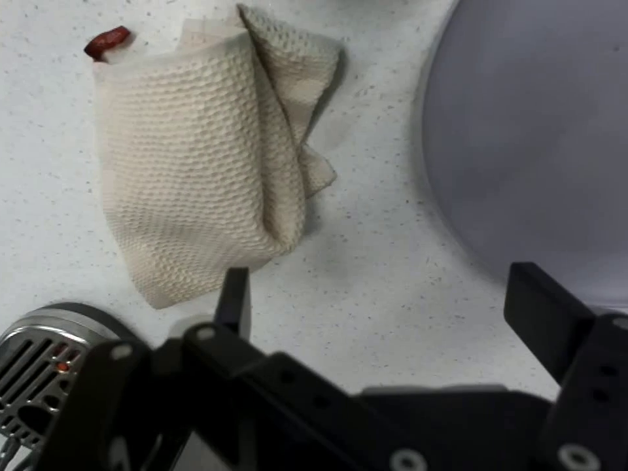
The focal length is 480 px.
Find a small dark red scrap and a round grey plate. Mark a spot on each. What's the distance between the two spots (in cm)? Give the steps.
Small dark red scrap: at (106, 42), depth: about 29.1 cm
Round grey plate: at (558, 151), depth: about 28.7 cm
Gap in the image plane: about 28.1 cm
Depth gap = 29.1 - 28.7 = 0.4 cm
Straight-line distance = sqrt(gap in the image plane^2 + depth gap^2) = sqrt(28.1^2 + 0.4^2) = 28.1 cm
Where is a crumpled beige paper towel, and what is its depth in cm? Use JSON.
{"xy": [199, 156], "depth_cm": 25.6}
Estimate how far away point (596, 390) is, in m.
0.08
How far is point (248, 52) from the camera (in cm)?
24.4
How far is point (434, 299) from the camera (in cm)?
36.1
